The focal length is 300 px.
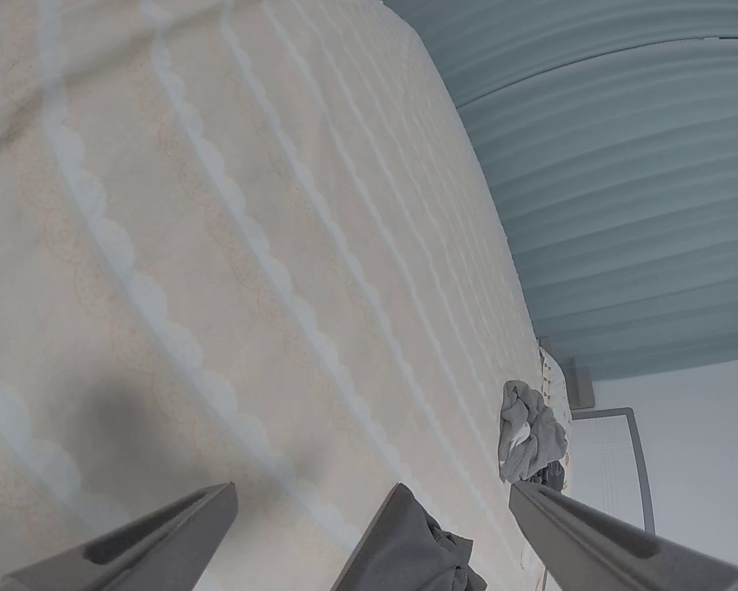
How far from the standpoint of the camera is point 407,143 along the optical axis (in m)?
0.45

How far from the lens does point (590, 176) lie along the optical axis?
1165mm

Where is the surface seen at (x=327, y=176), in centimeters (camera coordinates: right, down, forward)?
(-3.6, -10.4, 25.5)

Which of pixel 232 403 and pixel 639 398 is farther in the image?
pixel 639 398

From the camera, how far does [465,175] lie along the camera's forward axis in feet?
2.50

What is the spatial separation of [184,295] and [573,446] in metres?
1.68

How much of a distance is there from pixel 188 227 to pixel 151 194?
2.6 cm

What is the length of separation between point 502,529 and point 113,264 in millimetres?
668

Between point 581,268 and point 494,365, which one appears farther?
point 581,268

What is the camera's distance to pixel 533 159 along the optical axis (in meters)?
1.26

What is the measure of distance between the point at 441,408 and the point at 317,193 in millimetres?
259

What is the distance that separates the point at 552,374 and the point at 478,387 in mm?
1024

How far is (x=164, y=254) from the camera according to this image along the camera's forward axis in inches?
5.13

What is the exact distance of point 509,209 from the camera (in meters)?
1.41

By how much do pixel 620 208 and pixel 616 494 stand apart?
1291 millimetres

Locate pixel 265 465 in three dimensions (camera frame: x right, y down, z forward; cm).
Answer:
(-5.7, 9.1, 13.9)

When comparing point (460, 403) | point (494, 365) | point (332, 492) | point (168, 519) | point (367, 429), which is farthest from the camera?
point (494, 365)

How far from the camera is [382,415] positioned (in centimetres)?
23.4

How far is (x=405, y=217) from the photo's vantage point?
1.185 feet

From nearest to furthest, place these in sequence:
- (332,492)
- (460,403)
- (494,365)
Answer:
(332,492)
(460,403)
(494,365)

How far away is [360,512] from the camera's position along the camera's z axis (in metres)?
0.18

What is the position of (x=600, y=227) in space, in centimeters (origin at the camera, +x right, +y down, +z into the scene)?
(111.8, -37.1, 122.5)
